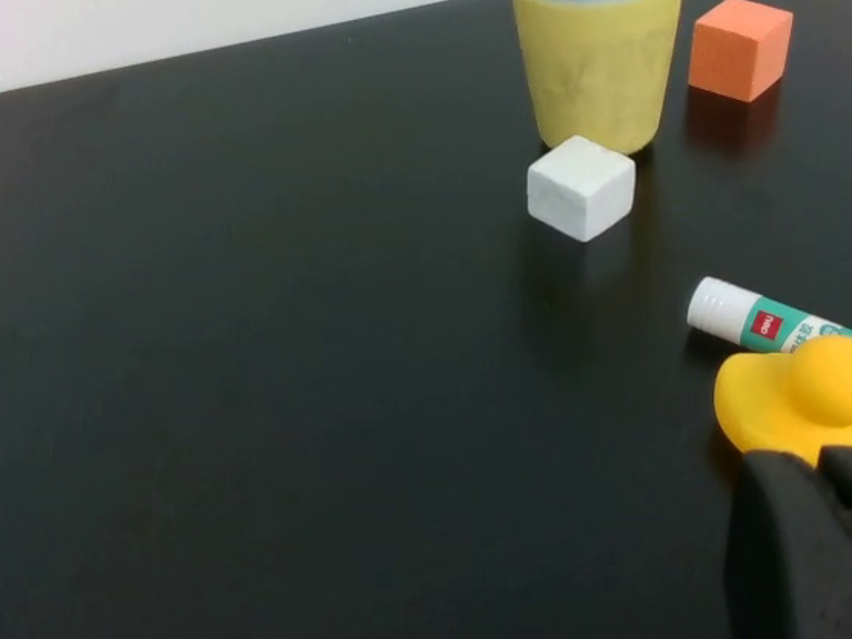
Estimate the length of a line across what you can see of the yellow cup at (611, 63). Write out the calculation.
Real size ≈ 6.9 cm
Endpoints: (527, 74), (671, 56)
Size in pixels = √((671 − 527)² + (74 − 56)²) = 145 px
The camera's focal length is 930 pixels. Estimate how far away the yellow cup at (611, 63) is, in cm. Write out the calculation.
Depth = focal length × real size / size in pixels = 930 × 6.9 / 145 = 44.3 cm
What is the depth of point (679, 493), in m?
0.306
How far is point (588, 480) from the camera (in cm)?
31.2
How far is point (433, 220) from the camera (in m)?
0.433
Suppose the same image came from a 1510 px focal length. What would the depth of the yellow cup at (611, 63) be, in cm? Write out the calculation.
Depth = focal length × real size / size in pixels = 1510 × 6.9 / 145 = 71.9 cm
